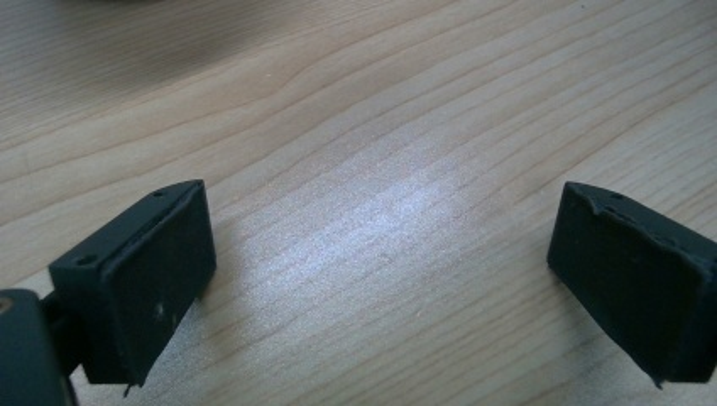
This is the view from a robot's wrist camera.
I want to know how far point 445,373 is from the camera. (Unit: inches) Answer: 3.4 in.
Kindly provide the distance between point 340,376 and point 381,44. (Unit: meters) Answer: 0.105 m.
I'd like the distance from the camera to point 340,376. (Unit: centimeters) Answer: 8.6 cm.
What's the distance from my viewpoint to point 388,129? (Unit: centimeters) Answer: 11.3 cm.
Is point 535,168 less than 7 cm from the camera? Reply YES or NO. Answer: NO.
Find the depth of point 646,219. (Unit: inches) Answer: 2.5 in.
